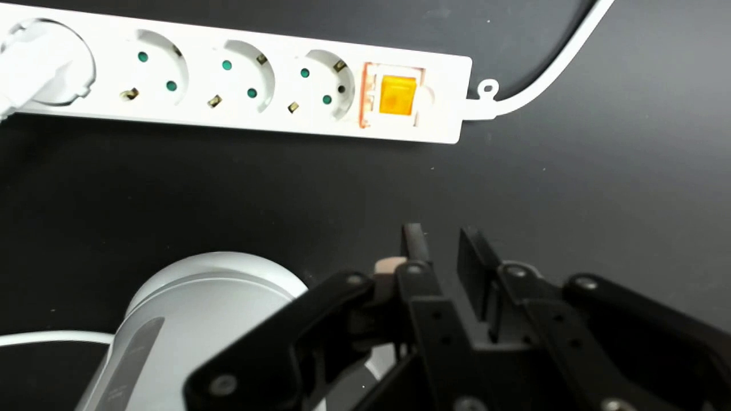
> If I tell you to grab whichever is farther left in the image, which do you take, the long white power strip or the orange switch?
The long white power strip
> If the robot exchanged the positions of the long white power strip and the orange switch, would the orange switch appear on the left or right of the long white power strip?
Left
